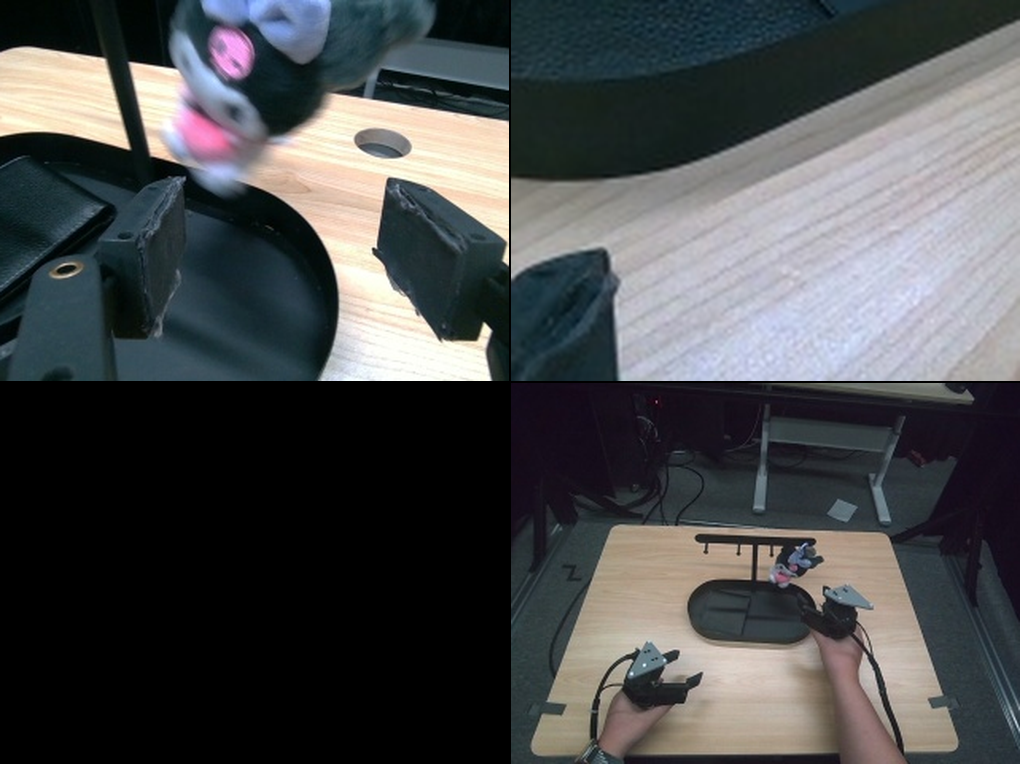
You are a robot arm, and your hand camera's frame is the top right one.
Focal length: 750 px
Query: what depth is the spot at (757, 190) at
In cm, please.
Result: Depth: 18.9 centimetres.
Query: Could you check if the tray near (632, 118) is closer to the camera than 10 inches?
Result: Yes.
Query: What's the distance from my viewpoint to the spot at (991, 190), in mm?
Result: Depth: 196 millimetres.
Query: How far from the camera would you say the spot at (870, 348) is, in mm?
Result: 157 millimetres from the camera.
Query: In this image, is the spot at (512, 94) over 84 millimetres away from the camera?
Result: Yes.
